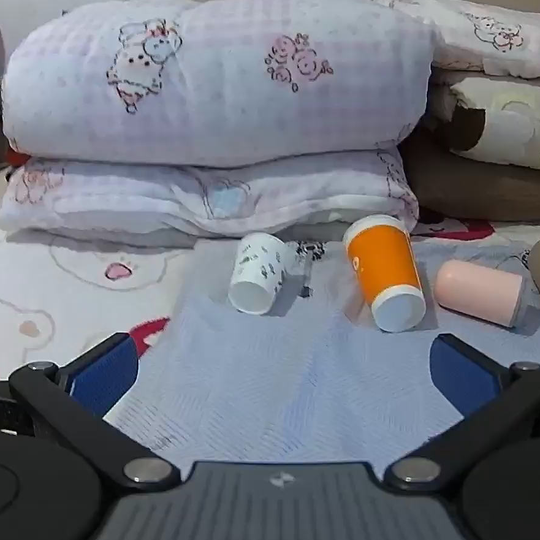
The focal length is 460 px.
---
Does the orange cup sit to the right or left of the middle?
Right

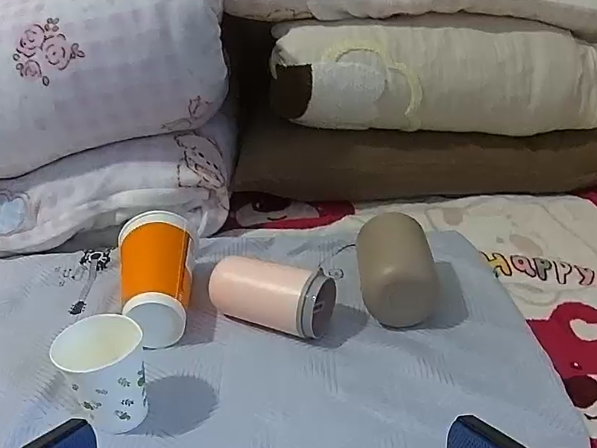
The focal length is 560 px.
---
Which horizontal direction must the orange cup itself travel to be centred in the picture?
Right

